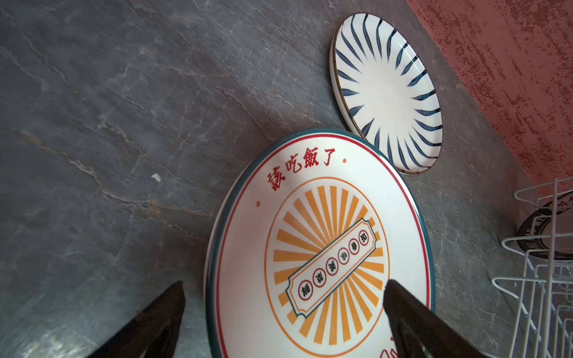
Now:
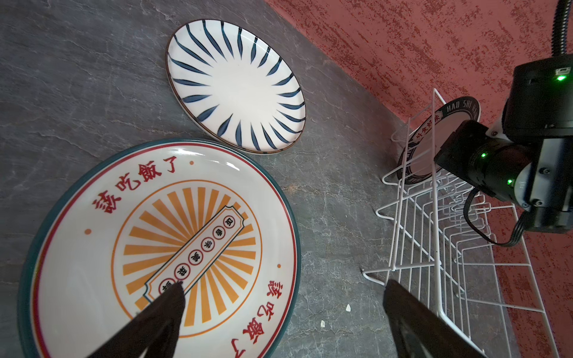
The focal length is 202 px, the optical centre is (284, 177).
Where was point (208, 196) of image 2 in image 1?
[349, 201]
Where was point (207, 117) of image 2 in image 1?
[353, 115]
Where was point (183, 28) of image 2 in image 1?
[350, 18]
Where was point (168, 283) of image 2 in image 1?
[307, 286]
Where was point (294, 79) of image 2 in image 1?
[434, 97]
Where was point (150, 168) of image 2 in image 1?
[313, 155]
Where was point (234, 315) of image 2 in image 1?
[356, 349]
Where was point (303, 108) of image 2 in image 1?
[439, 132]
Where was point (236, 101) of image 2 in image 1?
[378, 106]
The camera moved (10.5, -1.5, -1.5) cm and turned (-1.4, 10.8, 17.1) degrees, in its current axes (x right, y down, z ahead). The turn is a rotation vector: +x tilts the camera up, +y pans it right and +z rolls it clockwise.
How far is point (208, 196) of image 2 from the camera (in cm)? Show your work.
Match in image 1: (349, 201)
Lens distortion: small
Corrected for the turn = (349, 201) rotated by (1.4, -10.8, -17.1) degrees = (313, 181)
Shift in x = 313 - 208 = 105 px
Pixels from centre = 313 - 284 = 29 px
Depth = (focal length × move right - pixels from centre × move ahead) / shift = (202 × 10.5 - 29 × (-1.5)) / 105 = (2121 - (-43.5)) / 105 = 2164.5 / 105 = 20.6 cm
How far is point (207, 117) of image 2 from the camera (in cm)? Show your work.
Match in image 1: (353, 115)
Lens distortion: small
Corrected for the turn = (353, 115) rotated by (1.4, -10.8, -17.1) degrees = (293, 100)
Shift in x = 293 - 207 = 86 px
Pixels from centre = 293 - 284 = 9 px
Depth = (focal length × move right - pixels from centre × move ahead) / shift = (202 × 10.5 - 9 × (-1.5)) / 86 = (2121 - (-13.5)) / 86 = 2134.5 / 86 = 24.8 cm
